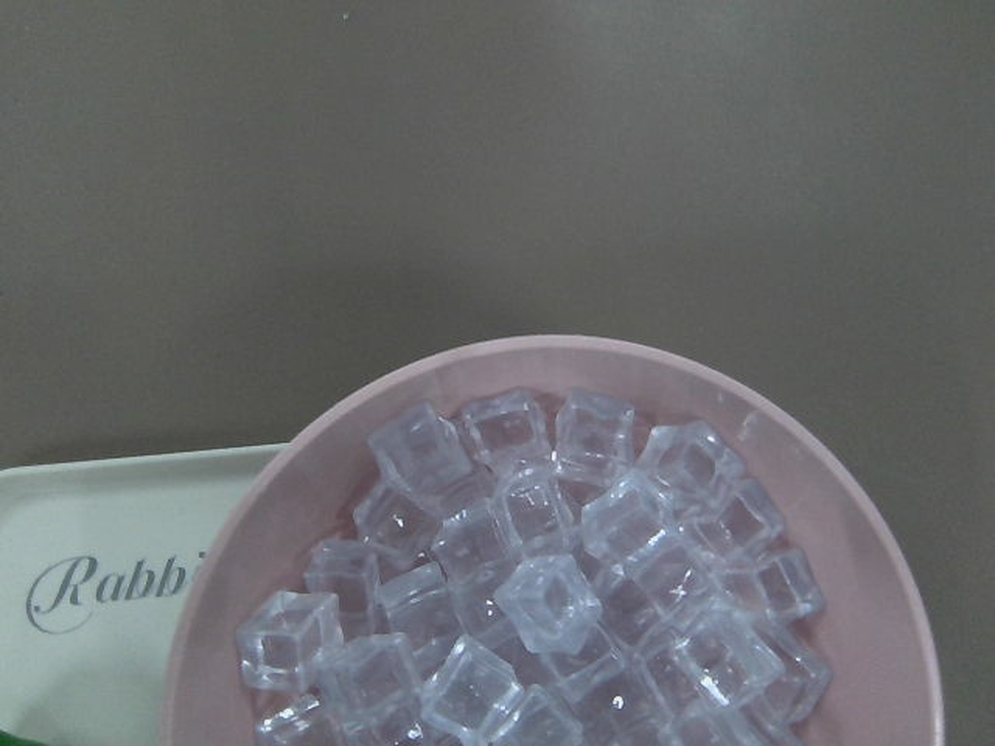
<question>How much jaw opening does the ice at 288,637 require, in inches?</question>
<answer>1.2</answer>
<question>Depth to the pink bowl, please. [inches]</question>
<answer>8.1</answer>
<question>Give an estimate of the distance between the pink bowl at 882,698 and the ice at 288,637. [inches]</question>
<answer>6.7</answer>
